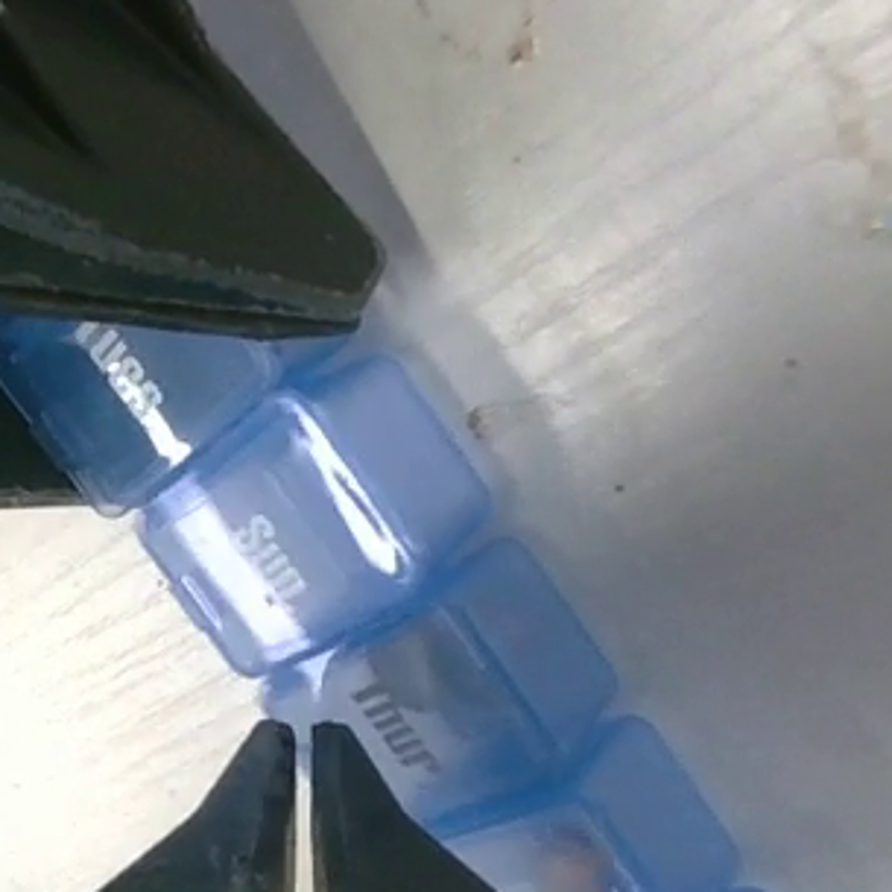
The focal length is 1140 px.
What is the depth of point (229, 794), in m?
0.115
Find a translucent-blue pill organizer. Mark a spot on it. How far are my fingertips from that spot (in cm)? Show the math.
Where the fingertips would meet: at (303, 746), depth ≈ 14.9 cm
Translucent-blue pill organizer: at (314, 507), depth ≈ 13.8 cm
Ahead = object depth - fingertip depth = 13.8 - 14.9 = -1.1 cm
Right of the fingertips ≈ 0.1 cm
Down from the fingertips ≈ -3.0 cm
Straight-line distance = sqrt(ahead^2 + right^2 + down^2) = sqrt((-1.1)^2 + 0.1^2 + (-3.0)^2) = 3.2 cm
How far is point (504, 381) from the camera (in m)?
0.141
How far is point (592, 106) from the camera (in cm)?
12.1
